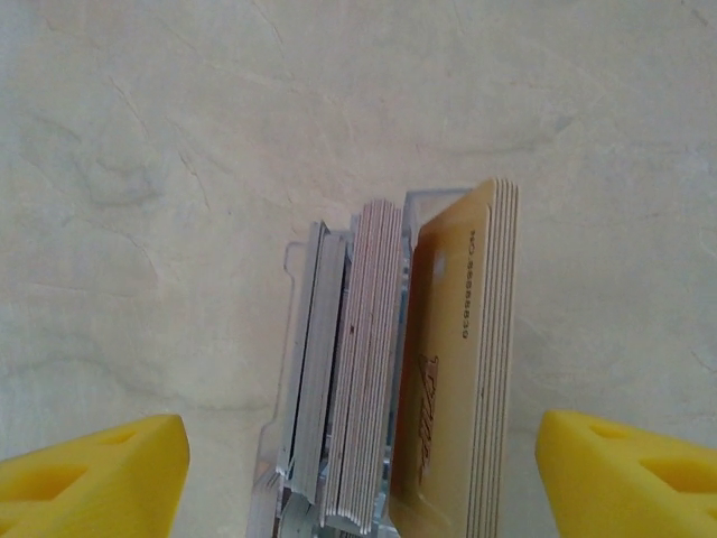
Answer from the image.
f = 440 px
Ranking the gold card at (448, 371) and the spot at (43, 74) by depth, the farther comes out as the spot at (43, 74).
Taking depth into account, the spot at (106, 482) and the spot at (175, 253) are 224 millimeters apart.
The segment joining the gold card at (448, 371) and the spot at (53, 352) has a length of 295 millimeters.
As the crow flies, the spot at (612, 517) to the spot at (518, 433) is 129 millimeters.
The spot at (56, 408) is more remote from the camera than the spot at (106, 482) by 217 millimeters.
